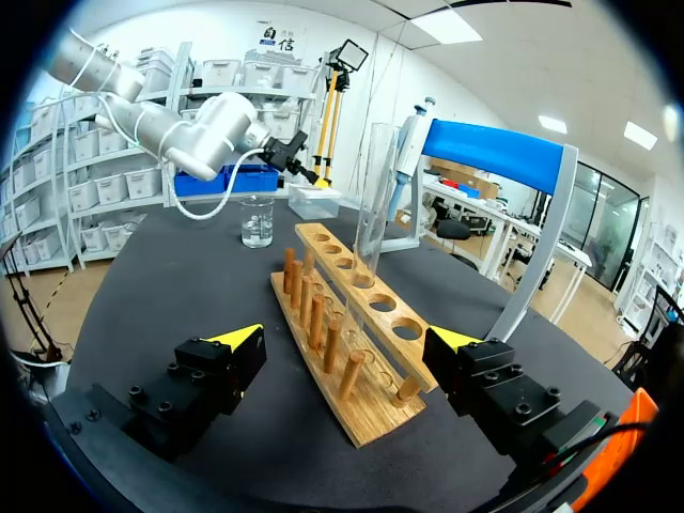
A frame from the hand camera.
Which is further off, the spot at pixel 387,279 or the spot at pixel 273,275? The spot at pixel 387,279
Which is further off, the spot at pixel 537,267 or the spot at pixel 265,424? The spot at pixel 537,267
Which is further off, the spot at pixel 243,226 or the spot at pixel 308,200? The spot at pixel 308,200
